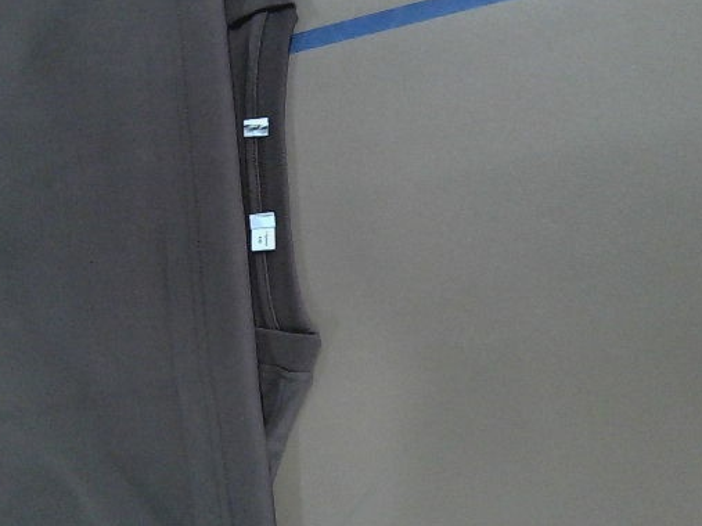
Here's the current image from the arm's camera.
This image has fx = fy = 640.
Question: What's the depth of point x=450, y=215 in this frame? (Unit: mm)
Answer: About 283 mm

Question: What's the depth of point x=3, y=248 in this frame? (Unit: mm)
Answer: About 310 mm

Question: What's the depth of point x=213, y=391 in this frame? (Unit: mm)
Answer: About 289 mm

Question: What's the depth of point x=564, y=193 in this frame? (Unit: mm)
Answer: About 277 mm

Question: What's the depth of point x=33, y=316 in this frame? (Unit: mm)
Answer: About 306 mm

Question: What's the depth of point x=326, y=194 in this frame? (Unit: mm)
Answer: About 290 mm

